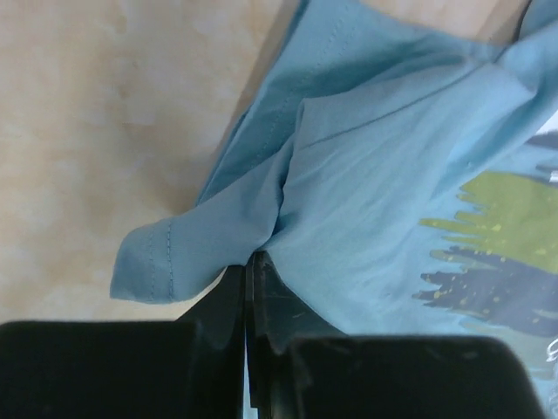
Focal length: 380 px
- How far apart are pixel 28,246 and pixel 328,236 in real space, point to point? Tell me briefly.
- Somewhere around 13.0 cm.
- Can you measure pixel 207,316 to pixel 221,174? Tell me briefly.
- Approximately 9.1 cm.
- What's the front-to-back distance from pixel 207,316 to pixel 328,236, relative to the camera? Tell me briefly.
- 9.1 cm.
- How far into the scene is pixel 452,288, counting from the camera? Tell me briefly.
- Depth: 22.4 cm.
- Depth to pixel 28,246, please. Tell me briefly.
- About 15.2 cm from the camera.
